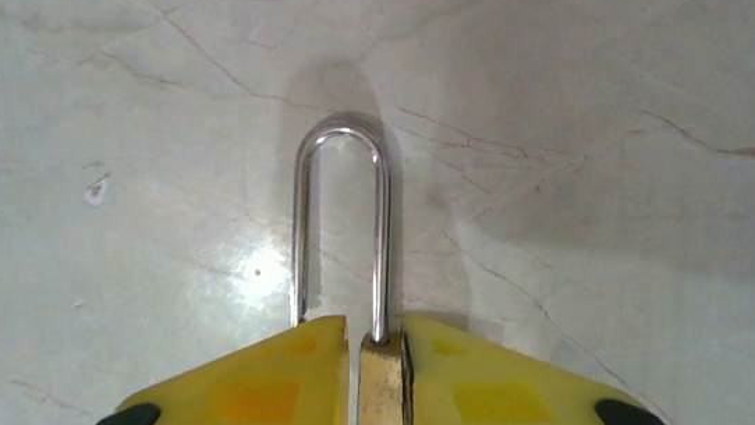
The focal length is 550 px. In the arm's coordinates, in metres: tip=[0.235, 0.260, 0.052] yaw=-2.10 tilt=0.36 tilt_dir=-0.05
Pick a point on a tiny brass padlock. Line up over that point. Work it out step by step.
Tiny brass padlock: pixel (379, 403)
Where the gripper would land: (403, 255)
Offset right in the image ≈ -0.004 m
Offset up in the image ≈ -0.035 m
Image right, in the arm's axes = (cos(yaw), sin(yaw)) = (cos(-2.10), sin(-2.10)) = (-0.505, -0.863)
Image up, in the arm's axes = (-sin(yaw), cos(yaw)) = (0.863, -0.505)
Move = offset right × image right + offset up × image up = -0.004 × (-0.505, -0.863) + (-0.035) × (0.863, -0.505) = (-0.028, 0.021) m
New position = tip + move = (0.235, 0.260) + (-0.028, 0.021) = (0.207, 0.281) m
Length of the move = √((-0.028)² + 0.021²) = 0.035 m
Lined up to begin with (within 0.02 m)? 0.035 ≥ 0.02, so no
